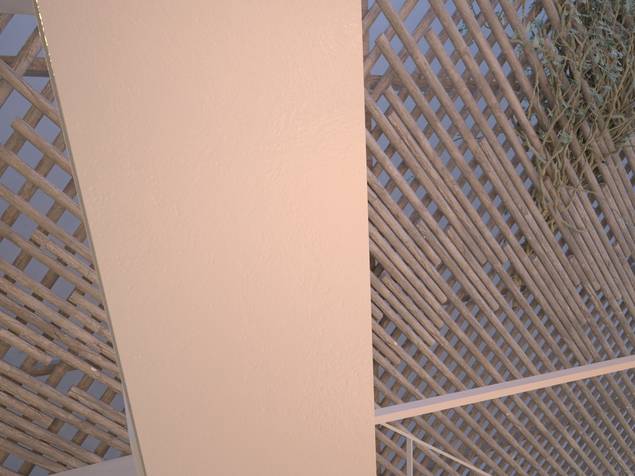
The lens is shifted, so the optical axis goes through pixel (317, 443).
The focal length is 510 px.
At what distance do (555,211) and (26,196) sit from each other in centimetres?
200

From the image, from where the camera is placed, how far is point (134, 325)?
0.88ft

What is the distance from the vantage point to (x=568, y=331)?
2491 millimetres

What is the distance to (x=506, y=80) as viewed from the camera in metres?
1.87

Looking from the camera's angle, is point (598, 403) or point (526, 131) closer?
point (526, 131)

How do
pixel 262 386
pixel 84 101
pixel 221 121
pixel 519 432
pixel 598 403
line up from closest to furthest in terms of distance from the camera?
pixel 84 101 < pixel 221 121 < pixel 262 386 < pixel 519 432 < pixel 598 403

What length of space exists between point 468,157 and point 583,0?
171 centimetres

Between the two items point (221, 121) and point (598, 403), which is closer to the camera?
point (221, 121)

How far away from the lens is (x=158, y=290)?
0.87ft

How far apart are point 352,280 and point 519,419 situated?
8.28 ft

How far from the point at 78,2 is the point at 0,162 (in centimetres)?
143

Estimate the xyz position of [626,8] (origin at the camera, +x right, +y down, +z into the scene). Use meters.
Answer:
(1.20, -1.69, 1.98)

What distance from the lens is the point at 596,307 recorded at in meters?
2.53

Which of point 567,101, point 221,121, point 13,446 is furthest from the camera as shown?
point 567,101

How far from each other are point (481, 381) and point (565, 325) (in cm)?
56

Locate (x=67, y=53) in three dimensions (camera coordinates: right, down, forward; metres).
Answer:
(-0.11, -0.17, 0.22)

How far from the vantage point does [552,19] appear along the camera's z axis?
6.20 ft

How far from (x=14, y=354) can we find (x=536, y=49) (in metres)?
2.96

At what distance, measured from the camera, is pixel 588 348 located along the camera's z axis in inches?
102

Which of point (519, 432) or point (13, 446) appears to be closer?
point (13, 446)

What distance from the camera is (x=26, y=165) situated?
1.30 m

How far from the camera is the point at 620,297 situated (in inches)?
101

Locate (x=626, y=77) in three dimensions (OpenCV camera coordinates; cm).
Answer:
(127, -150, 210)
